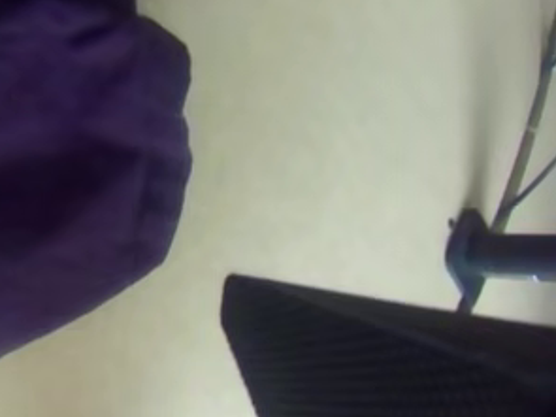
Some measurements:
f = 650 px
What's nearer the camera in this picture, the spot at pixel [283, 378] or the spot at pixel [340, 197]?
Answer:
spot at pixel [283, 378]
What's nearer the camera in this picture, the spot at pixel [272, 393] or the spot at pixel [345, 159]?
Answer:
spot at pixel [272, 393]
What's nearer the camera in this picture, the spot at pixel [147, 187] or the spot at pixel [379, 80]?
Answer:
spot at pixel [147, 187]
Depth reading at the spot at pixel [349, 82]? Measure in cm.
Answer:
34.9
Can you measure the spot at pixel [340, 197] to the spot at pixel [345, 159]? Measure in cm.
Answer:
2.0
Kindly provide the distance between the spot at pixel [349, 82] and the spot at pixel [147, 187]. Measure in cm.
Answer:
14.6
For the log: distance between the spot at pixel [379, 80] and the spot at pixel [272, 393]? Measure in cm.
Answer:
28.8
